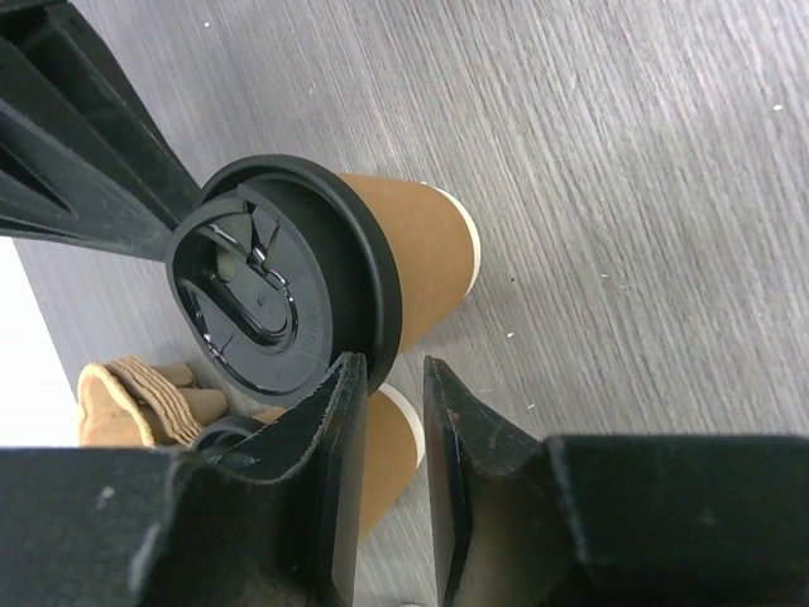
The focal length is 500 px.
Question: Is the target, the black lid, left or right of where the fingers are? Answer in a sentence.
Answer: To grasp the black lid, the jaws have to slide left.

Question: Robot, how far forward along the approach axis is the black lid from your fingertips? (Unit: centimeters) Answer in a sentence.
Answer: The forward distance from the fingertips along the tool axis to the black lid is 2cm.

